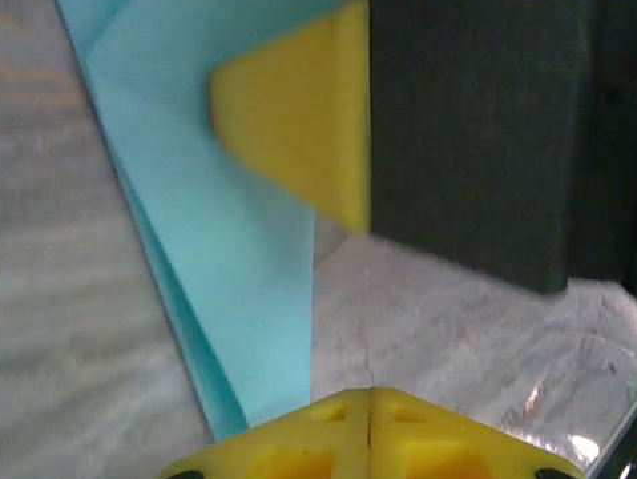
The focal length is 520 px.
The camera is separated from point (605, 104) by 79 mm.
In this image, the depth of point (69, 273) is roughly 95 mm.
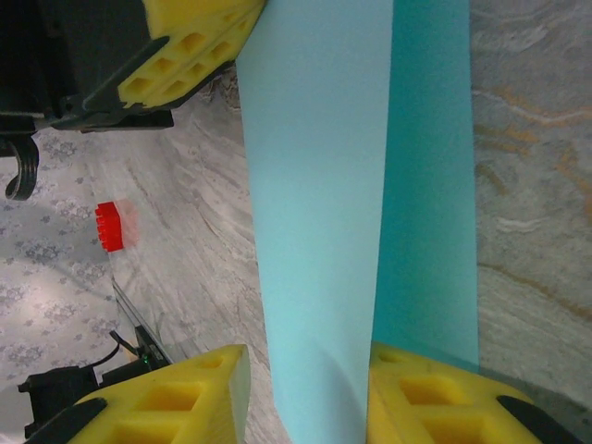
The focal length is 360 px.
The camera is separated from point (380, 112) by 93 mm.
In this image, the depth of point (577, 419) is roughly 74 mm.
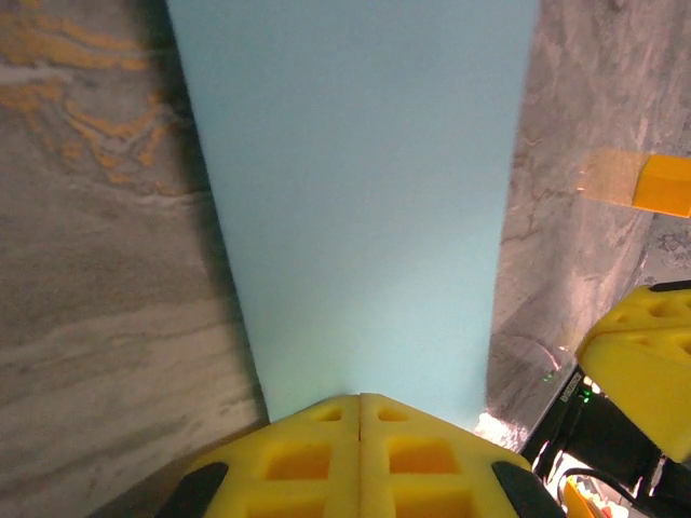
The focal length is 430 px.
The camera is separated from point (262, 134) by 60 mm.
In this image, the depth of point (625, 476) is roughly 337 mm.
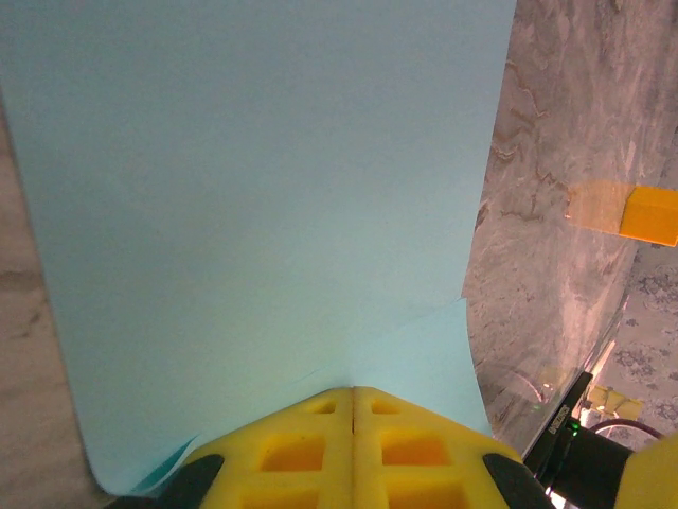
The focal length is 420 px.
The camera is separated from point (22, 51) by 37 mm.
In this image, the depth of point (135, 300) is roughly 52 mm.
